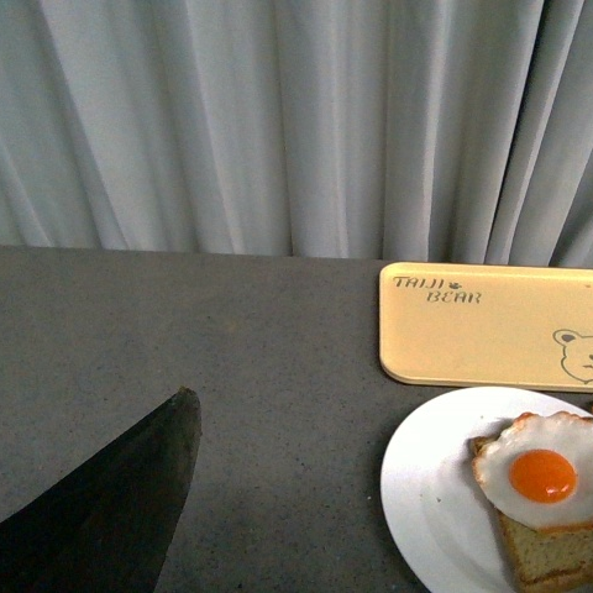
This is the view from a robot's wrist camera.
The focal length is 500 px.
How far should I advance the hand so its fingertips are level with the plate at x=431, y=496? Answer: 6.4in
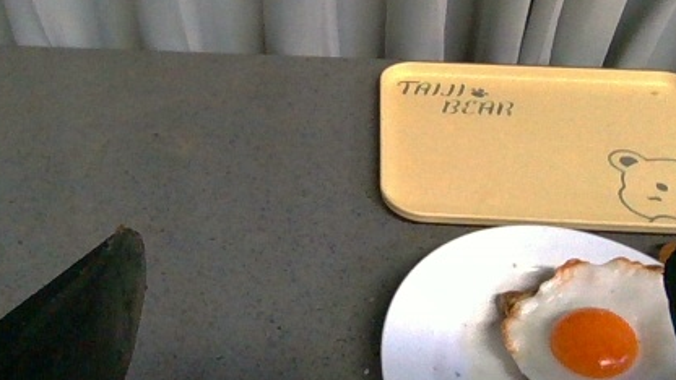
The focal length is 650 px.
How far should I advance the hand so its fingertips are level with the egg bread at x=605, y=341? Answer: 6.1in
